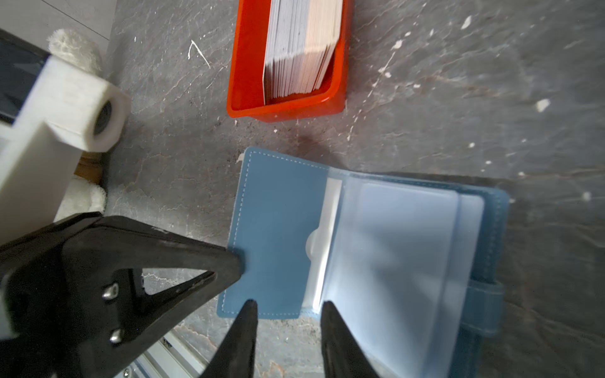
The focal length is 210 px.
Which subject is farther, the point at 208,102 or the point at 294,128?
the point at 208,102

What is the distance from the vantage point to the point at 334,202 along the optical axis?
149mm

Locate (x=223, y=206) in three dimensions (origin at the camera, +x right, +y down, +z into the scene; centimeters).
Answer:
(-6.9, 1.7, 22.1)

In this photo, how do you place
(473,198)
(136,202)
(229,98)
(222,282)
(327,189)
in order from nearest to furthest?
1. (473,198)
2. (222,282)
3. (327,189)
4. (229,98)
5. (136,202)

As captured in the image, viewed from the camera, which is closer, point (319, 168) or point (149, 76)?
point (319, 168)

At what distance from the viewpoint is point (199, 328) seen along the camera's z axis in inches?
8.66

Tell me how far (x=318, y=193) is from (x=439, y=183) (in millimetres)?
72

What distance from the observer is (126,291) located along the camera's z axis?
111mm

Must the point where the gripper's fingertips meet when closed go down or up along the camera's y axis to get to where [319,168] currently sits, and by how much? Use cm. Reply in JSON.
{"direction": "up", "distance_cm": 6.3}

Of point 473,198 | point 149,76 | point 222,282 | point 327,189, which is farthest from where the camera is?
point 149,76

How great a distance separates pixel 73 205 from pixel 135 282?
0.360 metres

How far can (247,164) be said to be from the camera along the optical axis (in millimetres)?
126

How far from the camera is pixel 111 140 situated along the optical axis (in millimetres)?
112

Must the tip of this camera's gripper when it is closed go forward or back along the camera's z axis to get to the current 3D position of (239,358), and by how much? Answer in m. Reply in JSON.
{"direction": "back", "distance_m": 0.030}

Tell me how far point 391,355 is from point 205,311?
7.04 inches

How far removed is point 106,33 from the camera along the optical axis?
0.538m

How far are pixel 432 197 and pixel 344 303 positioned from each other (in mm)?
81

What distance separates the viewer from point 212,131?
0.802 ft

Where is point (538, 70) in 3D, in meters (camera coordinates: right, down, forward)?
(0.130, -0.058, 0.110)

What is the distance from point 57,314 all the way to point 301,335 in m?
0.140

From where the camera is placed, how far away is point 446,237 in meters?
0.104

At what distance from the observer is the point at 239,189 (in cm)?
12.7

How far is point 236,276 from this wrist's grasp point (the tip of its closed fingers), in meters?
0.048

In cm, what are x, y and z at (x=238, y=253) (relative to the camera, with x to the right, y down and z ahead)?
(-3.2, 3.7, 13.3)

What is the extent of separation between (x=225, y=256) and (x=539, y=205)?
0.545ft

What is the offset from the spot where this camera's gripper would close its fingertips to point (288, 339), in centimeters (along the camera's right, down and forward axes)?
(0.0, 6.0, 7.2)
